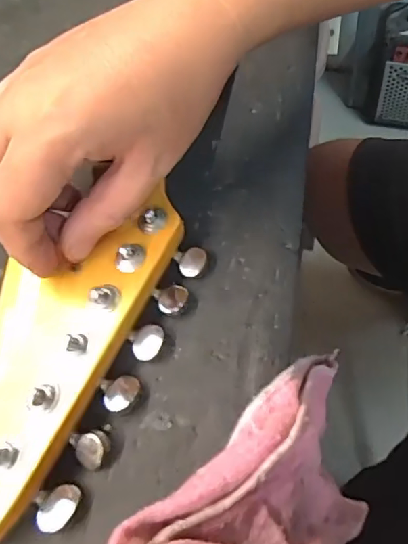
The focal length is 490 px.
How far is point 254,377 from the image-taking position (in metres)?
0.266

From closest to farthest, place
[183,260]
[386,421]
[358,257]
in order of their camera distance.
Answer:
1. [183,260]
2. [358,257]
3. [386,421]

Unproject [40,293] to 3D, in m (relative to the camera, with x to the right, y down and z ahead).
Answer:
(-0.079, 0.006, 0.272)

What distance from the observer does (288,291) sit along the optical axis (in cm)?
28.4

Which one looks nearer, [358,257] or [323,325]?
[358,257]

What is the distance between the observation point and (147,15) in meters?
0.222

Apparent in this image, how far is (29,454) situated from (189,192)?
0.495ft

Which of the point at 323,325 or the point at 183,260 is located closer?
the point at 183,260

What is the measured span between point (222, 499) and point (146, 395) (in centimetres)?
6.6

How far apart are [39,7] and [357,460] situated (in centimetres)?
92.9

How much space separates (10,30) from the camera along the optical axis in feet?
1.286

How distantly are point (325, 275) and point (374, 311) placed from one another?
123 mm

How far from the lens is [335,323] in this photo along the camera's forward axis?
1.040 meters

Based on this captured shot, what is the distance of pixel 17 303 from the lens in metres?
0.272

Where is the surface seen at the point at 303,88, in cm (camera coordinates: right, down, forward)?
(7.3, -13.4, 33.4)

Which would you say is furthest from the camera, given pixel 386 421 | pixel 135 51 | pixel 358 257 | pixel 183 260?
pixel 386 421

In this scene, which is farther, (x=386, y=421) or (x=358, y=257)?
(x=386, y=421)

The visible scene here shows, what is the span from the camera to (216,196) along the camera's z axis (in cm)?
30.9

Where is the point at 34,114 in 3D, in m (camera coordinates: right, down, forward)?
(-0.069, -0.066, 0.207)

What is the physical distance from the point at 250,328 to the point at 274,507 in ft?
0.257

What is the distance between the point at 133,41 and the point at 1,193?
8.6 centimetres

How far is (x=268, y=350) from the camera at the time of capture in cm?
27.1

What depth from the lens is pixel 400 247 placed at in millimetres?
536
